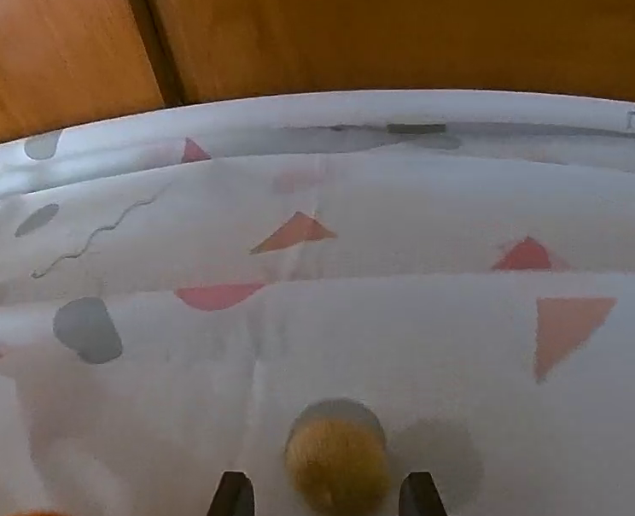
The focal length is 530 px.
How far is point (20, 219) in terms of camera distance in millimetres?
285

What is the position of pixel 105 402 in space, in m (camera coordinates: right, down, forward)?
(-0.074, 0.048, 0.167)

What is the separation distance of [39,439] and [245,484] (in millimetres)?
100

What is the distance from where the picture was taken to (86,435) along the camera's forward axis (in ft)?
0.517

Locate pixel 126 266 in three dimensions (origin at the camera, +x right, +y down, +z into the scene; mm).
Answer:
(-84, 2, 221)

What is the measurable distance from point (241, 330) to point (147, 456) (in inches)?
1.99

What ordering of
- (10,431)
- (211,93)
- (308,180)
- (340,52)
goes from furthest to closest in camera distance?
(211,93)
(340,52)
(308,180)
(10,431)

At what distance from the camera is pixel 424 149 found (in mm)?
246

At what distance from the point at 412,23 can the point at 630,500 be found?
0.761 feet

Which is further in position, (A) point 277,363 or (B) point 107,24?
(B) point 107,24

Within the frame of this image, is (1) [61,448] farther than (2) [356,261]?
No

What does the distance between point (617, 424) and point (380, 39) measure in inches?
8.39

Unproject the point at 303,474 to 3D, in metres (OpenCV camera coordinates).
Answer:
(-0.004, 0.054, 0.124)

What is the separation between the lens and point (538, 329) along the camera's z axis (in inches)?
5.62

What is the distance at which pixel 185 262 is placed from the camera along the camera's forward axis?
0.706ft

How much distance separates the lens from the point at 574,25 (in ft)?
0.741

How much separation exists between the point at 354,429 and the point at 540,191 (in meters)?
0.140

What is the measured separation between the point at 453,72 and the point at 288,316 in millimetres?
174

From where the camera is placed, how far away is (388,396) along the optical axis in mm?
150

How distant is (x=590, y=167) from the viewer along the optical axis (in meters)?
0.219

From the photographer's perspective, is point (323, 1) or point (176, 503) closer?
point (176, 503)

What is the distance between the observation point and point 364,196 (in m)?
0.227

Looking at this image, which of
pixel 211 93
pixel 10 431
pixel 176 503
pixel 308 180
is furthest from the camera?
pixel 211 93
